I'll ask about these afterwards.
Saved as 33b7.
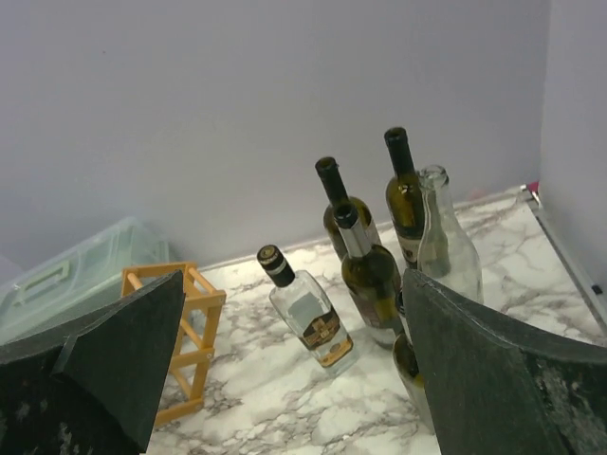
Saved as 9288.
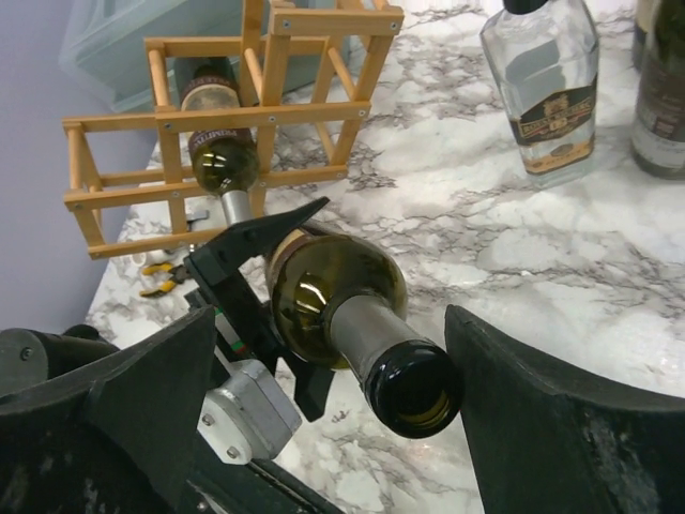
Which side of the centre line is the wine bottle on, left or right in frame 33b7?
right
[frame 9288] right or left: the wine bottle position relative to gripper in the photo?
left
